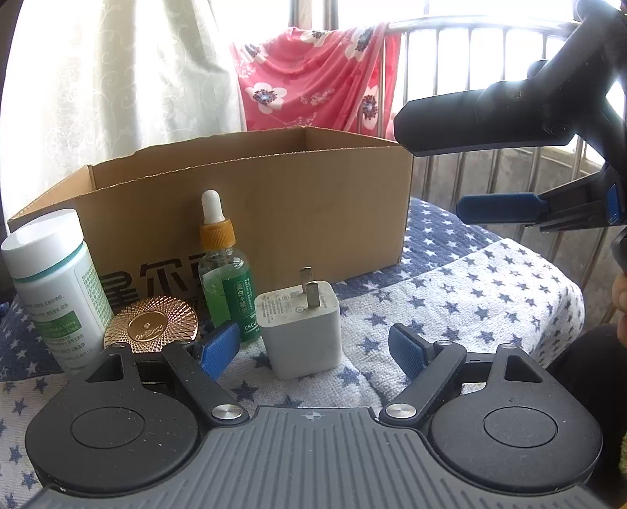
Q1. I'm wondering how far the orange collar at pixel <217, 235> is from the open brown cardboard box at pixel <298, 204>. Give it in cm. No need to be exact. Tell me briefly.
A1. Around 6 centimeters.

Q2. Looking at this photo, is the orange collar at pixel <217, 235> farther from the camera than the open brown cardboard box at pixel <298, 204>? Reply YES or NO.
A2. NO.

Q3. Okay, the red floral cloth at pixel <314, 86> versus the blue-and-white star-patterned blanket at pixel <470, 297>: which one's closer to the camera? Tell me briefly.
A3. The blue-and-white star-patterned blanket is closer.

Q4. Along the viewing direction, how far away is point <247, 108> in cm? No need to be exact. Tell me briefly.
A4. Close to 130 centimeters.

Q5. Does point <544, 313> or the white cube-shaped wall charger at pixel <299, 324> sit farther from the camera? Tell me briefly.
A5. I'd go with point <544, 313>.

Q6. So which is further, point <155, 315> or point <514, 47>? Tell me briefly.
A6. That would be point <514, 47>.

